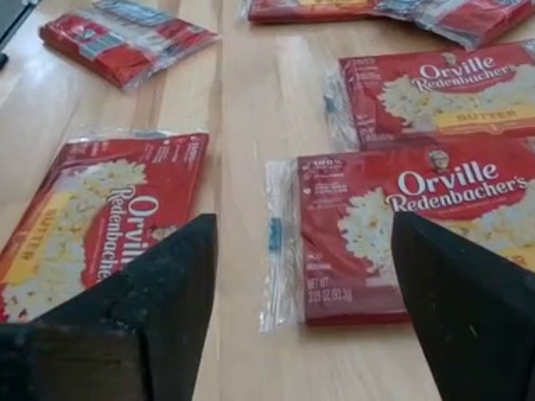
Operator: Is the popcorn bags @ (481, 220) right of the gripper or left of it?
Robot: right
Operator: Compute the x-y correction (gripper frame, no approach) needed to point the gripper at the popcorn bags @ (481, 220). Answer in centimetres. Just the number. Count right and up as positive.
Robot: 9.6, -4.9
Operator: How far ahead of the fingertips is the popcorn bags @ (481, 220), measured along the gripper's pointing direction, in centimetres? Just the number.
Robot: 9.4
